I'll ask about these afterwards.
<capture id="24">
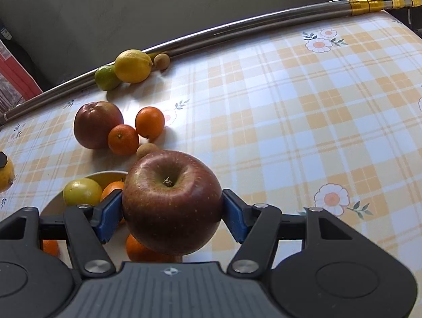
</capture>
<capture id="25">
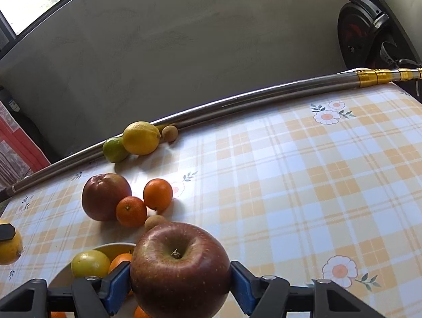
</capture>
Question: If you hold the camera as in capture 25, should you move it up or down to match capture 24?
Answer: down

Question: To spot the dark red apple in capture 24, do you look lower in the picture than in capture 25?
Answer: no

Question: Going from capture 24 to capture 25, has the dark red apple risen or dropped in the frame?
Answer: dropped

